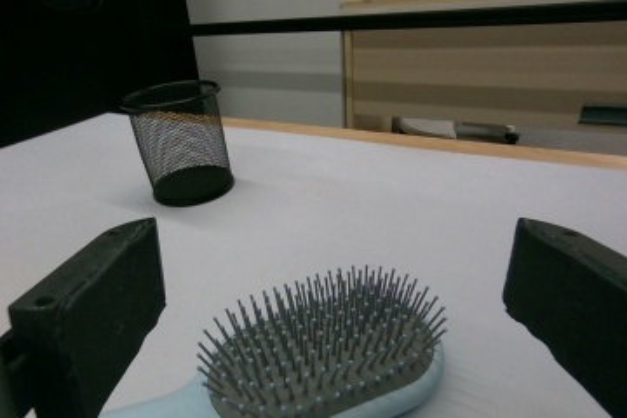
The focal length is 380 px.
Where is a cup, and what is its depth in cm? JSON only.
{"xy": [173, 110], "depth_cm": 31.7}
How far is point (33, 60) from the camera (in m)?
0.989
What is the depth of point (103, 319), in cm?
6.7
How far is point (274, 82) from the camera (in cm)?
166.6
